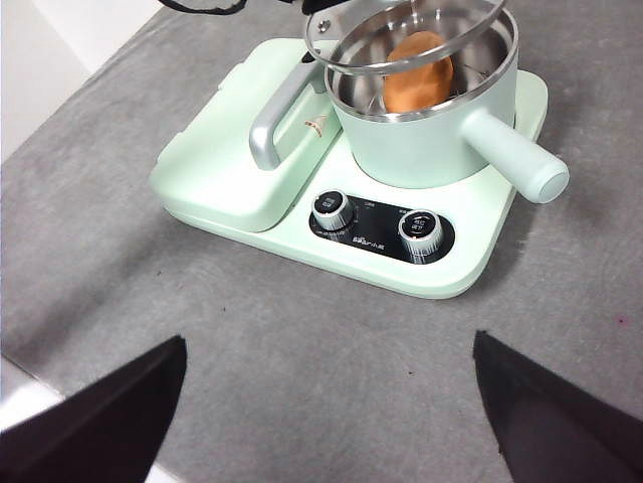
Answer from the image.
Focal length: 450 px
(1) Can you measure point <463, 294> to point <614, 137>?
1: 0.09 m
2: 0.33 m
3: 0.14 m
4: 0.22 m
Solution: 4: 0.22 m
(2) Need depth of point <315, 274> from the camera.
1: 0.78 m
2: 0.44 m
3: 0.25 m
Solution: 2: 0.44 m
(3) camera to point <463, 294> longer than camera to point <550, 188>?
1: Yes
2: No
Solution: 1: Yes
